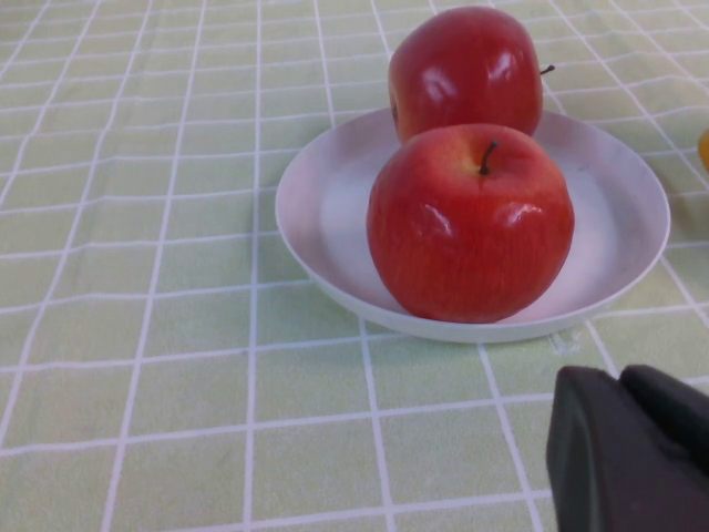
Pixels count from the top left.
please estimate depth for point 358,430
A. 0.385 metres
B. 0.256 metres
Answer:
B.
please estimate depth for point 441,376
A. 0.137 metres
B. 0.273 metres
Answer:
B.
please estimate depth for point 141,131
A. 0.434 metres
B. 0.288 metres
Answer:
A.
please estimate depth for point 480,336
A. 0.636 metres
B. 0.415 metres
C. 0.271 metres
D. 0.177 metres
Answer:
C.
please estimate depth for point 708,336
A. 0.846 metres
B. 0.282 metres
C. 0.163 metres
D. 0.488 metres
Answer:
B.
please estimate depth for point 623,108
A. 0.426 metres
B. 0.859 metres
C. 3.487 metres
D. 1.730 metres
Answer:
A.
